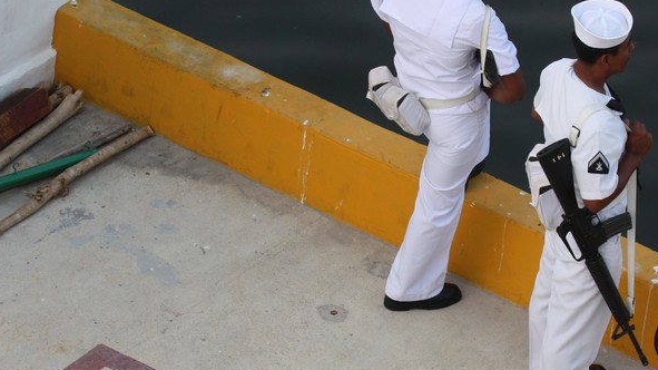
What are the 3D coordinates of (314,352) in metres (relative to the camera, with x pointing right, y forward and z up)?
(-0.06, 12.87, -0.69)

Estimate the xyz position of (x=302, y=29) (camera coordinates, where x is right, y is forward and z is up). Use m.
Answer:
(-0.18, 21.60, 1.08)

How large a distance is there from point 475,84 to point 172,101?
2640mm

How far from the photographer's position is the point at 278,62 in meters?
21.1

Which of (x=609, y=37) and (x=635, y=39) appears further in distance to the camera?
(x=635, y=39)

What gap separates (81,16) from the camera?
15.1 metres

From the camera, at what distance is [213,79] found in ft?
47.4

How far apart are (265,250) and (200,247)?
0.95ft

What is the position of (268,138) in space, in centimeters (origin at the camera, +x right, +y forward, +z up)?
(-28, 1436, 21)

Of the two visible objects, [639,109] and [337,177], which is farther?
[639,109]

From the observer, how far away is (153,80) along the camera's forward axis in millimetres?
14799

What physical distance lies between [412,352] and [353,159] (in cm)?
127

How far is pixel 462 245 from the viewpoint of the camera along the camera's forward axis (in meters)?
13.8

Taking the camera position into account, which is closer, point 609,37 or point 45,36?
point 609,37

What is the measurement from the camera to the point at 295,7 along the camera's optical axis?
2190 centimetres

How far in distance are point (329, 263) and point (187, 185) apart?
1.02 meters

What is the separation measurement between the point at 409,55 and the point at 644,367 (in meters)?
1.72

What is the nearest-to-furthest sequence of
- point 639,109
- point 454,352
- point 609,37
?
point 609,37 < point 454,352 < point 639,109

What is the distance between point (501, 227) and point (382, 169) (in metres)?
0.69

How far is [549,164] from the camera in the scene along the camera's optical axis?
37.0 ft

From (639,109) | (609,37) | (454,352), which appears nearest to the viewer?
(609,37)

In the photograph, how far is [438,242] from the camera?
13064mm

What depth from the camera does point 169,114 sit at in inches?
587
